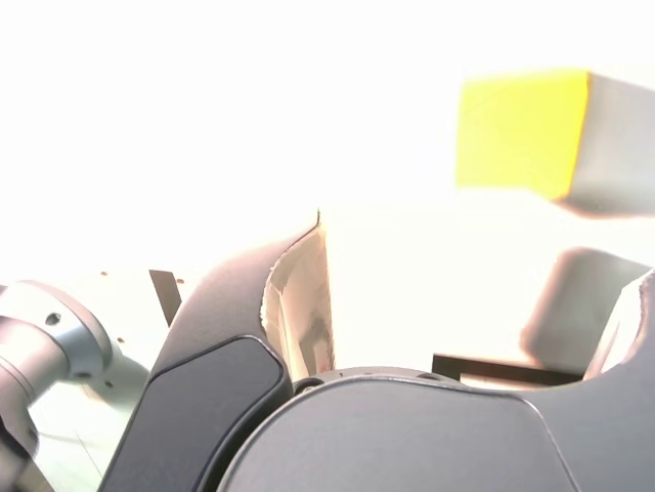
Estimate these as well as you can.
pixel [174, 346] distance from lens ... 7.4 cm
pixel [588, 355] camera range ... 21.6 cm
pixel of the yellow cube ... [523, 131]
